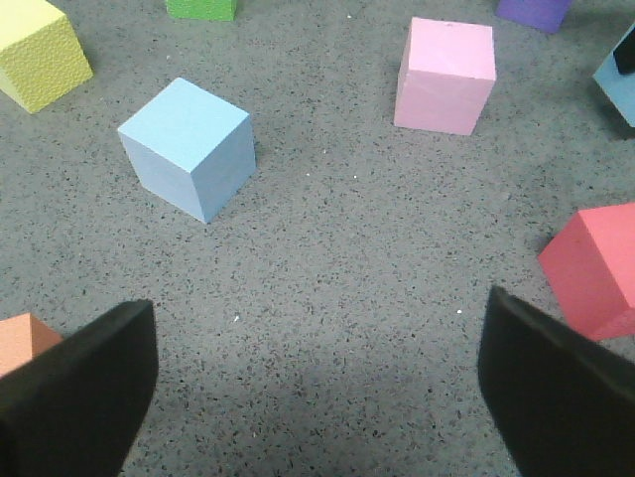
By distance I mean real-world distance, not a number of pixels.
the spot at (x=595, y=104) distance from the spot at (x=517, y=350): 400 mm.
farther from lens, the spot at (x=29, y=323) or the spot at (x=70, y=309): The spot at (x=70, y=309).
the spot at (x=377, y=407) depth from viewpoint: 281 mm.
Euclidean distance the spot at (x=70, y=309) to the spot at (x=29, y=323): 69 mm.
